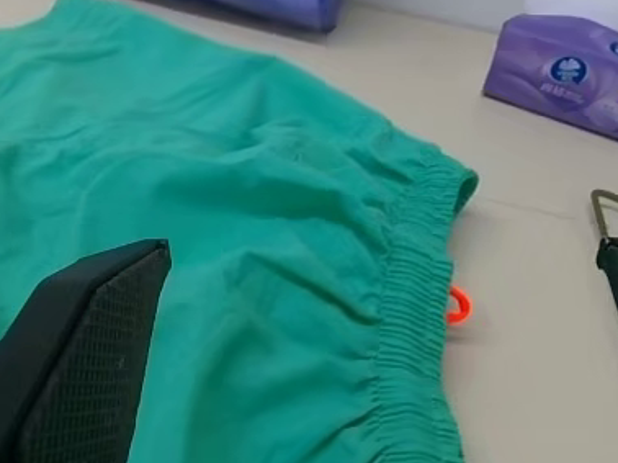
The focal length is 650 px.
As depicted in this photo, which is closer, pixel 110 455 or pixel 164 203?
pixel 110 455

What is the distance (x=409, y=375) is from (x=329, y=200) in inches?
3.44

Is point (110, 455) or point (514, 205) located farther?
point (514, 205)

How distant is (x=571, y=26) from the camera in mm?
472

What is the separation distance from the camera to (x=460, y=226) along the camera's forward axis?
356 millimetres

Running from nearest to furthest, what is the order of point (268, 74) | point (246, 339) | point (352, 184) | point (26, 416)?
point (26, 416) → point (246, 339) → point (352, 184) → point (268, 74)

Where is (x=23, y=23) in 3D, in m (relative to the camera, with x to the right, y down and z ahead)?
(-0.219, -0.159, 0.486)

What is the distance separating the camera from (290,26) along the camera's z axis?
0.58 metres

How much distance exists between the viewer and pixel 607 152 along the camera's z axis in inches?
18.65

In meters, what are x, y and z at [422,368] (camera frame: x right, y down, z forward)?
(0.040, 0.048, 0.227)

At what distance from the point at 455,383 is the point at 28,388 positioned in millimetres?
211

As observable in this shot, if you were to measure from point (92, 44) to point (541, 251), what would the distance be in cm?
31.1

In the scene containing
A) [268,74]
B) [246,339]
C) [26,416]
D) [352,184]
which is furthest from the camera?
[268,74]

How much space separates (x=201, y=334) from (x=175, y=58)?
0.26 metres

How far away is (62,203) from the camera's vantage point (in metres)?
0.27

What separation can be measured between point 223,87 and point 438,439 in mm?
267

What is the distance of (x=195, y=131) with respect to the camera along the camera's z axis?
0.35 m

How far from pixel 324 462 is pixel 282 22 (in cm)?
44.6

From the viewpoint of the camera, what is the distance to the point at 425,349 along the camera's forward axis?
0.768 feet

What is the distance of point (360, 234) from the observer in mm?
276

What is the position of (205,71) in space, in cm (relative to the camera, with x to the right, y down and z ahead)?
(-6.7, -10.4, 41.2)

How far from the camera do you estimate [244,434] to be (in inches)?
7.56

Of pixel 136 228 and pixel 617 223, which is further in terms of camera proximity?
pixel 617 223
